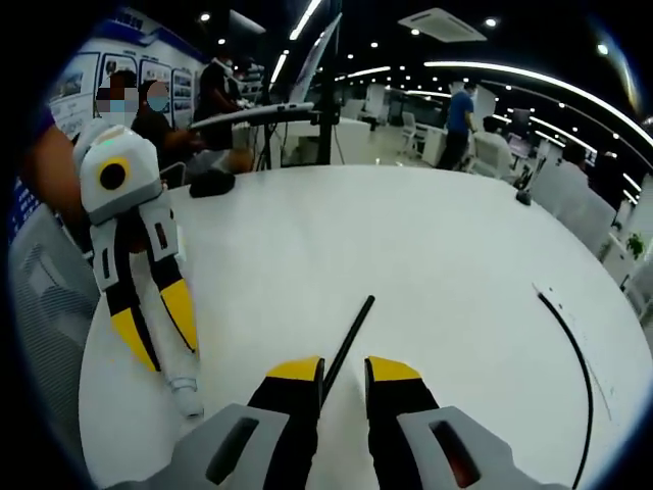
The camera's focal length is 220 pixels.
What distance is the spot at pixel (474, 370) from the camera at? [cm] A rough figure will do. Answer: Maybe 13 centimetres.
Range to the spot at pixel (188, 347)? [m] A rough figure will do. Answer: 0.12 metres from the camera.
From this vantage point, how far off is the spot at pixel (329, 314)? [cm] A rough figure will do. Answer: Around 17 centimetres.
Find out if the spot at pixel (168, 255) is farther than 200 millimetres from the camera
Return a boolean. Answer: False
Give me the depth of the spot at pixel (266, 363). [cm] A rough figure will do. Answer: Somewhere near 14 centimetres.
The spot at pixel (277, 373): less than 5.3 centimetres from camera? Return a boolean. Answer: False
